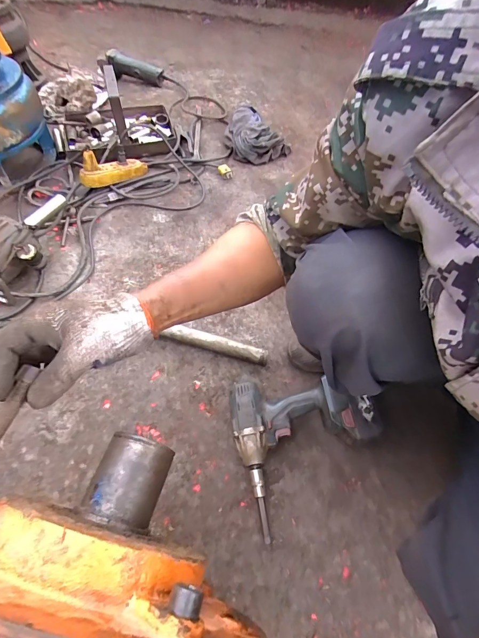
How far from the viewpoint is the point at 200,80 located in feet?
4.014

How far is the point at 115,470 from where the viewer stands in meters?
0.366

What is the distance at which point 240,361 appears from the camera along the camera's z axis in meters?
0.684

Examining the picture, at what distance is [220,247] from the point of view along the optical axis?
1.382 ft

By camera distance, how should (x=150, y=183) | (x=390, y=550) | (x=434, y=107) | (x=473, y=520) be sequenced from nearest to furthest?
(x=434, y=107)
(x=473, y=520)
(x=390, y=550)
(x=150, y=183)

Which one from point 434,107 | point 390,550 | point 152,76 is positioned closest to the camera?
point 434,107

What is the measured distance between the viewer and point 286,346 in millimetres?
702

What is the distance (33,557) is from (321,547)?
0.418 metres

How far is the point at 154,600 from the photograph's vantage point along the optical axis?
0.924 feet

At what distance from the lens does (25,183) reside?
92.3cm

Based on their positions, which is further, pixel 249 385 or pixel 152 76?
pixel 152 76

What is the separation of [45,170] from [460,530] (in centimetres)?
111.5

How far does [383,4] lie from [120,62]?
1.033m

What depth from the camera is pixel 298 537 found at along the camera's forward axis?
1.771 ft

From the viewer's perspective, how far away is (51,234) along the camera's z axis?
2.840 feet

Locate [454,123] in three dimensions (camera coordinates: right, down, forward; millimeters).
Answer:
(98, -90, 151)

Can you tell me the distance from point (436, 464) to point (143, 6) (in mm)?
1882

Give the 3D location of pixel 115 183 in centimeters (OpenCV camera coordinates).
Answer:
(-33.0, -36.4, 92.6)

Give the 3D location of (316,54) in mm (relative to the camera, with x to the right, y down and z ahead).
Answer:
(278, -953, 1197)

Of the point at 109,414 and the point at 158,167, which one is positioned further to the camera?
the point at 158,167

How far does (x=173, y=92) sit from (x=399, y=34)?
123.0 cm

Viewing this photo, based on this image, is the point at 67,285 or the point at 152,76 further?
the point at 152,76

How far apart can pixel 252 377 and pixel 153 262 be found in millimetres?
364
